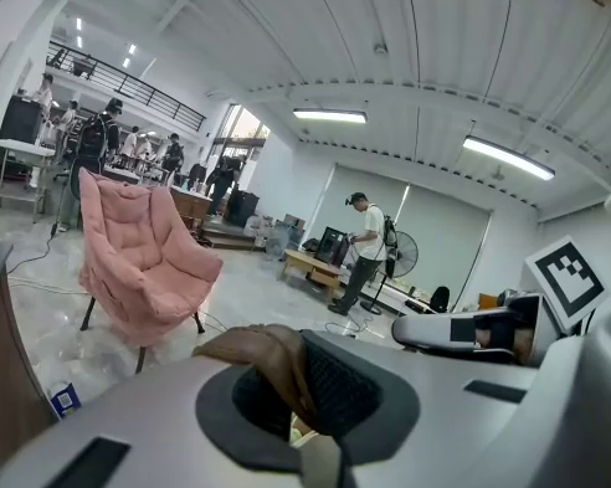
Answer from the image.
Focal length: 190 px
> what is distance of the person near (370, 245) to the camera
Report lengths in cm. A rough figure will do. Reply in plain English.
In camera coordinates, the person near (370, 245) has a depth of 218 centimeters.
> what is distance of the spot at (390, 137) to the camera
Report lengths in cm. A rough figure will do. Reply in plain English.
In camera coordinates, the spot at (390, 137) has a depth of 280 centimeters.
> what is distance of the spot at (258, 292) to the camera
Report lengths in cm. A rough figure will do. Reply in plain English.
In camera coordinates, the spot at (258, 292) has a depth of 211 centimeters.
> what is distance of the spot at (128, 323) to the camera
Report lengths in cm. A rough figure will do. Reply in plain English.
In camera coordinates, the spot at (128, 323) has a depth of 56 centimeters.
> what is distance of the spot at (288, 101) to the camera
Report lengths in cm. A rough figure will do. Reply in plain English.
In camera coordinates, the spot at (288, 101) has a depth of 249 centimeters.
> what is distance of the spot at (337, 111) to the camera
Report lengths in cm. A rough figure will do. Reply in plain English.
In camera coordinates, the spot at (337, 111) has a depth of 219 centimeters.
